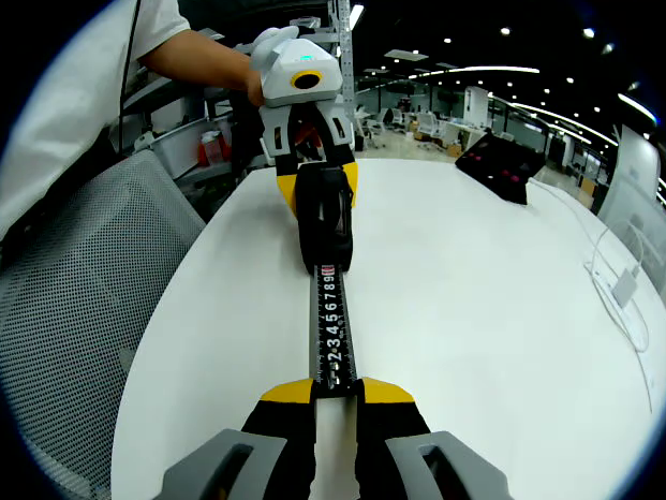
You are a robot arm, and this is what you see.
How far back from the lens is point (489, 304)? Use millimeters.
162 mm
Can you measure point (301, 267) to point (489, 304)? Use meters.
0.18 m
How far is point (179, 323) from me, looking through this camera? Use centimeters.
16 cm
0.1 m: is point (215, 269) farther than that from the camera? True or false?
true
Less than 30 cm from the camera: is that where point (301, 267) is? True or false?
true
